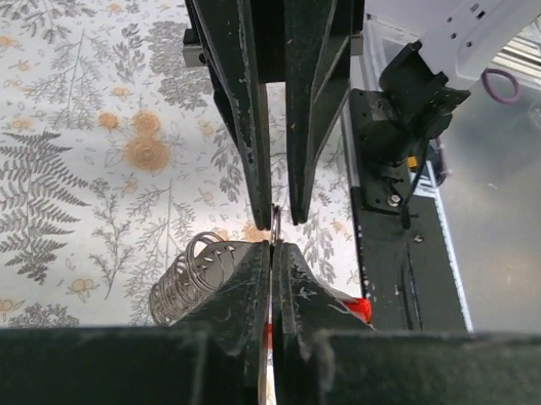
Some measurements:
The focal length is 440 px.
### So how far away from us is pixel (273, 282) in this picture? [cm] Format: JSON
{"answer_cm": 11}

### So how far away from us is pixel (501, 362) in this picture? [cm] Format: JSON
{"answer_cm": 3}

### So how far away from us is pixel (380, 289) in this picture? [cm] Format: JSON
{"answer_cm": 46}

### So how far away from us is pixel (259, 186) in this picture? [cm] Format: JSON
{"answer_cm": 16}

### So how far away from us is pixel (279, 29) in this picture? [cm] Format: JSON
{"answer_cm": 17}

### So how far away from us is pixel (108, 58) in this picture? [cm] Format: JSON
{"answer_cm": 51}

